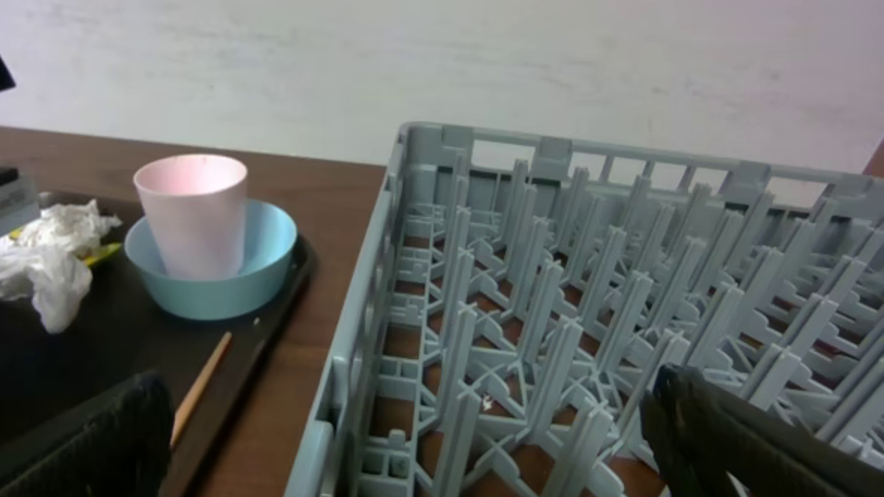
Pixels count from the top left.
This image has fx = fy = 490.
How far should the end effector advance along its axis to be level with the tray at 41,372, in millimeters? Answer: Ignoring sideways offset, the tray at 41,372 is ahead of the fingertips along the approach axis by 155 millimeters.
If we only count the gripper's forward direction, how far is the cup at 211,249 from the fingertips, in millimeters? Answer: Counting only the direction the gripper points, the cup at 211,249 is ahead of the jaw tips by 232 millimeters.
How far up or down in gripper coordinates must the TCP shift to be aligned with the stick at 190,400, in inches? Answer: The up/down offset of the stick at 190,400 from the tool axis, in the tool frame, is 5.2 inches down.
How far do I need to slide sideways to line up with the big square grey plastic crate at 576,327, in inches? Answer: The lateral move that lines the hand up with the big square grey plastic crate at 576,327 is 3.4 inches right.
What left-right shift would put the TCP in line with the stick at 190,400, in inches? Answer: The left-right offset of the stick at 190,400 with respect to the end effector is 4.8 inches left.
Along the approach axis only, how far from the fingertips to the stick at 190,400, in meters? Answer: The gripper's remaining advance to be level with the stick at 190,400 is 0.141 meters.
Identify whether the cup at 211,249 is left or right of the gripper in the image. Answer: Relative to the gripper, the cup at 211,249 is on the left.
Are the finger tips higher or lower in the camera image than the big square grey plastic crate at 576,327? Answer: The finger tips are lower in the camera image.
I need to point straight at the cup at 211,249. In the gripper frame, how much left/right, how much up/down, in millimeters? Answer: Aligning the claw with the cup at 211,249 in the gripper's frame takes 135 millimeters left and 81 millimeters down.
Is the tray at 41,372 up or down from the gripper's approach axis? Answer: In the end effector's frame, pointing straight at the tray at 41,372 requires the gripper to move down.
